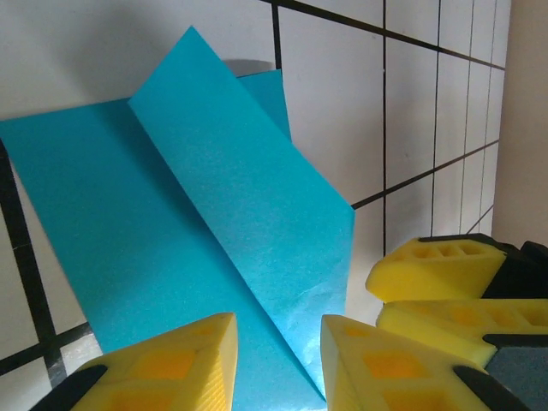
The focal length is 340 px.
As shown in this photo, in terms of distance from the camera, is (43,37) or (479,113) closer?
(43,37)

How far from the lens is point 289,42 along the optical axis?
0.473 ft

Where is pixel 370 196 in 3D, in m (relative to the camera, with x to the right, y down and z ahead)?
(0.062, -0.007, 0.215)

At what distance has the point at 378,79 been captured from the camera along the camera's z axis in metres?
0.206

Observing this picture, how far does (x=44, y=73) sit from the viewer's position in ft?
0.267

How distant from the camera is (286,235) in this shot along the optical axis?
4.95 inches

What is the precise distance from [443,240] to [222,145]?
13.6 cm

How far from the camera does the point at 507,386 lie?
114 millimetres

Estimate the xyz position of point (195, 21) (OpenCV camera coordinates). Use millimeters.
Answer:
(-25, -61, 110)

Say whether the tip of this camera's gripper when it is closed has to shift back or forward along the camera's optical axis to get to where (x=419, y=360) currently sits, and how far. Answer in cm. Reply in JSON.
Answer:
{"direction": "back", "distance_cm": 2.6}

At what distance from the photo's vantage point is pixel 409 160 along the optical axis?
0.842ft

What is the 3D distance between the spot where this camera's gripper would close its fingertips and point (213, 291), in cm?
4.1

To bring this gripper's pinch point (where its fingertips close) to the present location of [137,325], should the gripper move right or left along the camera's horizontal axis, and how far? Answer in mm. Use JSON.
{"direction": "left", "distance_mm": 44}

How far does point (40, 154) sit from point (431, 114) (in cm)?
28.4

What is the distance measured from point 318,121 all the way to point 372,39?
0.240ft

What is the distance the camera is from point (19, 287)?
8.2 cm

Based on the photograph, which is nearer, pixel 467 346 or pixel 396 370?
pixel 396 370

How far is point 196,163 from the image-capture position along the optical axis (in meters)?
0.099

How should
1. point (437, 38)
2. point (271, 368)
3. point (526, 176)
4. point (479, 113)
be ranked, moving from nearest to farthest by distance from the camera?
point (271, 368)
point (437, 38)
point (479, 113)
point (526, 176)

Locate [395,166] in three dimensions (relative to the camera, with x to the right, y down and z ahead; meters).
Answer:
(0.086, -0.029, 0.238)

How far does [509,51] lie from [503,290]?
513mm

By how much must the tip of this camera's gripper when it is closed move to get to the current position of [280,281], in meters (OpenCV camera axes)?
(0.002, -0.005, 0.040)

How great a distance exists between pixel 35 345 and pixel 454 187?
14.77 inches

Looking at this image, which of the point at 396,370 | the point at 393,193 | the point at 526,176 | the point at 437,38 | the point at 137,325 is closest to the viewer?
the point at 396,370

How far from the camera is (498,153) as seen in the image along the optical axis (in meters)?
0.551

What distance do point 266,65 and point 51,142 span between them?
0.085 m

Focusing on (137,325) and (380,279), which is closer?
(137,325)
